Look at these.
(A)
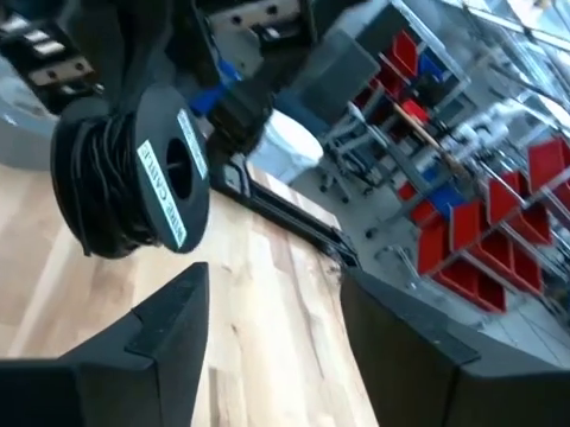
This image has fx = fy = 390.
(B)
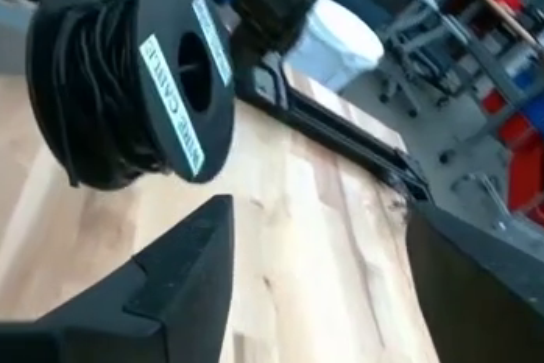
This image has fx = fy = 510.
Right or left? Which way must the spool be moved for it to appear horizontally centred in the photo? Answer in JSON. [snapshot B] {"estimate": "right"}
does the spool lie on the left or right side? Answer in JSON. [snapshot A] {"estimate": "left"}
